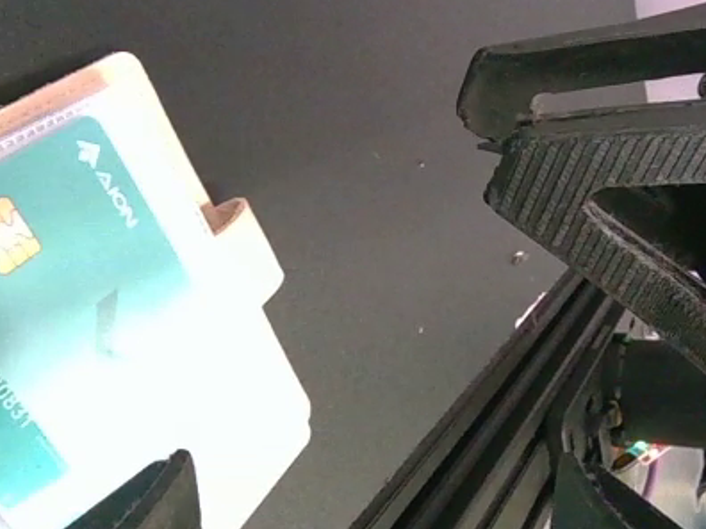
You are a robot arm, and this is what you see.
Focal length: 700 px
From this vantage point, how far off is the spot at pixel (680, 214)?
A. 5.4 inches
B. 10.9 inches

A

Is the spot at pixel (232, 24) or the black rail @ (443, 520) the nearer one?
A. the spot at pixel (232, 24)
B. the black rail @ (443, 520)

A

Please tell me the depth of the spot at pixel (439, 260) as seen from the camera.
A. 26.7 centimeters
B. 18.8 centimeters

A

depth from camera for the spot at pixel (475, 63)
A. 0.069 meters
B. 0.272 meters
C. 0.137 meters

C

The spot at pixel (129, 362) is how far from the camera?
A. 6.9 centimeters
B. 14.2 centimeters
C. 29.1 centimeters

B

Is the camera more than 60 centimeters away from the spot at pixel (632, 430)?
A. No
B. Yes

A

